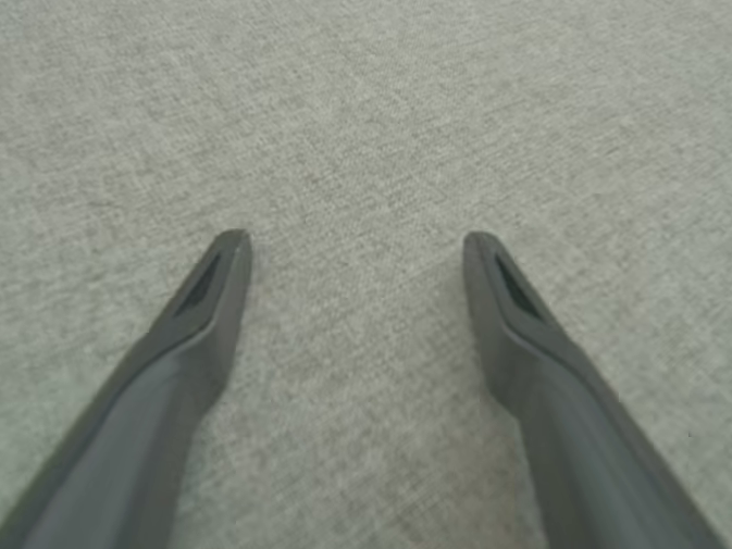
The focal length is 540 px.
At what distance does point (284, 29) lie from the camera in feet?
0.47

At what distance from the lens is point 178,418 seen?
0.236 feet

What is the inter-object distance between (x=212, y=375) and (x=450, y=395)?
3.9cm

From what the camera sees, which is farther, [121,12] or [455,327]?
[121,12]

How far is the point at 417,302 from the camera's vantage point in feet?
0.32

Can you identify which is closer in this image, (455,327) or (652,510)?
(652,510)

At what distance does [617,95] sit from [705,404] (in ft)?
0.30

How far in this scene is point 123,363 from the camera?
7.3cm

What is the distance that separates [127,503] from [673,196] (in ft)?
0.42

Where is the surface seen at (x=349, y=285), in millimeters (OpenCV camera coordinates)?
(-3, 2, 99)

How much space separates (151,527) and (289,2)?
0.14 metres

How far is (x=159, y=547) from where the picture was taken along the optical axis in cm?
6.8

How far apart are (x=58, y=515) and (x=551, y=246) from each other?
96mm

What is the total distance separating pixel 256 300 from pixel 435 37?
0.10m

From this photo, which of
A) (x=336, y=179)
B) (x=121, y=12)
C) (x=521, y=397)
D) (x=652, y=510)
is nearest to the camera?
(x=652, y=510)

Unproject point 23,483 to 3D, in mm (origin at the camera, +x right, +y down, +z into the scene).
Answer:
(-47, 29, 73)

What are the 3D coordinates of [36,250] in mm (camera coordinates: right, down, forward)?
(-60, -4, 92)

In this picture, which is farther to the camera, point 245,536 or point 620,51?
point 620,51

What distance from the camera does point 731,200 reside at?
131mm

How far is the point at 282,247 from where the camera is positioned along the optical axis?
0.10 metres

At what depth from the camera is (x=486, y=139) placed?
0.13 metres

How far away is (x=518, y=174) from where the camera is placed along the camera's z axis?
0.12m

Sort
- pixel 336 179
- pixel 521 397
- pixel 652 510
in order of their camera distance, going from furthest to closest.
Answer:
pixel 336 179 → pixel 521 397 → pixel 652 510
